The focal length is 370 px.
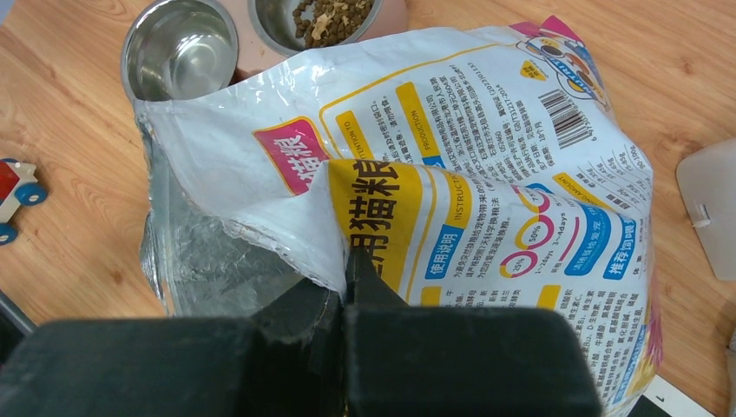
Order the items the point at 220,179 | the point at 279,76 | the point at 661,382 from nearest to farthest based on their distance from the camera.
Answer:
the point at 220,179
the point at 279,76
the point at 661,382

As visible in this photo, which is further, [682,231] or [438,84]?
[682,231]

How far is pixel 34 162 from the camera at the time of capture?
1.515 ft

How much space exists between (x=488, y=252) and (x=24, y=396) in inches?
6.79

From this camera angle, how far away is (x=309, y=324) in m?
0.073

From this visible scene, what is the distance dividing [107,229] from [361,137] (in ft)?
1.301

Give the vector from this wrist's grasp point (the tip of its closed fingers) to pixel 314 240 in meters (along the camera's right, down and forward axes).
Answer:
(-0.009, -0.008, -0.040)

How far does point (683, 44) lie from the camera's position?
0.324 m

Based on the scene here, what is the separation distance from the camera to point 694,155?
1.005ft

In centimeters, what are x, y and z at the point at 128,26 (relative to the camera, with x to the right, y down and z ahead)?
(-28.5, -21.7, 44.5)

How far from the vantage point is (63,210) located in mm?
448

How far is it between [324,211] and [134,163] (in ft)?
1.335

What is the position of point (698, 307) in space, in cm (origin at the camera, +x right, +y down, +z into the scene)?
(28.2, 8.5, 31.1)

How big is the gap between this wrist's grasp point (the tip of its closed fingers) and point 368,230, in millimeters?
12

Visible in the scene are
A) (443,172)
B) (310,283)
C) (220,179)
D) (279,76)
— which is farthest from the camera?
(279,76)

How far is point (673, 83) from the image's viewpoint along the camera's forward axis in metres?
0.324

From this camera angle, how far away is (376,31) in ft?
1.110

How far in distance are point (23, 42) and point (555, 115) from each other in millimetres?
628

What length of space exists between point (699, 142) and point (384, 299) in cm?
37.2

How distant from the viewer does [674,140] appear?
0.321m

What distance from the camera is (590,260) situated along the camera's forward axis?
0.673 feet

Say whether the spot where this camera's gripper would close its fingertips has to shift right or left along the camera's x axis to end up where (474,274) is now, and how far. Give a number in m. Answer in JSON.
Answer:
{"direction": "right", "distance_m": 0.060}

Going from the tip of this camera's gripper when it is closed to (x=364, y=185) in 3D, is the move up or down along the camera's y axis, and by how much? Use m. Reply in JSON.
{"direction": "up", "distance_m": 0.026}

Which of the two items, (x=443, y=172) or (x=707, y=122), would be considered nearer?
(x=443, y=172)

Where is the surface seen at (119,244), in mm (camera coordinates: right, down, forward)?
(-285, 44, 430)

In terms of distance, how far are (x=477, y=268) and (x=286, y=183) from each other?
0.328 feet

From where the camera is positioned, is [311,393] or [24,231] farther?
[24,231]
